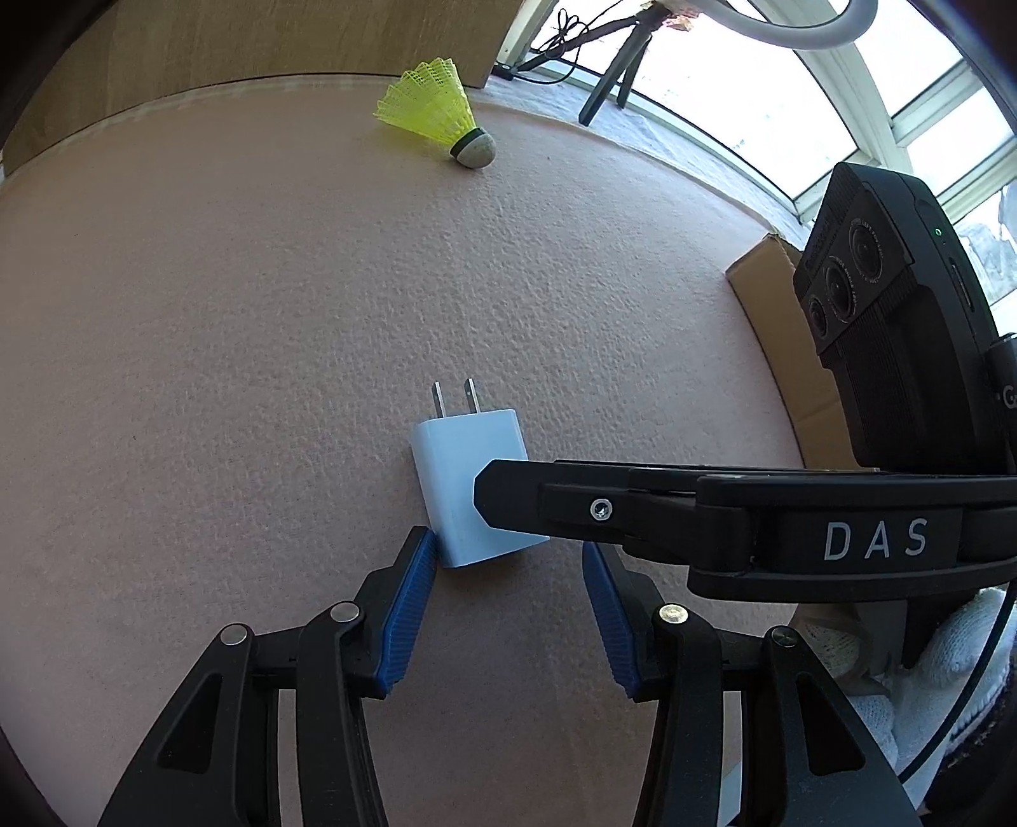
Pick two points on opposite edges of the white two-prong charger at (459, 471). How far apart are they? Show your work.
Physical span ≈ 3.8 cm
Edges: (419, 482), (527, 454)
Apparent span = sqrt((527 - 419)^2 + (482 - 454)^2) = 112 px
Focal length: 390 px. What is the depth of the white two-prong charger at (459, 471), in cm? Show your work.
Distance from the camera = focal length * physical span / apparent span = 390 * 3.8 / 112 = 13.2 cm
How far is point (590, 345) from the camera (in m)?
0.189
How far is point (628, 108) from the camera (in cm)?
42.5
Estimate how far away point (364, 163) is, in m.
0.173
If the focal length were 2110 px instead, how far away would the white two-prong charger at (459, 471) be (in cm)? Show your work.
Distance from the camera = focal length * physical span / apparent span = 2110 * 3.8 / 112 = 71.6 cm
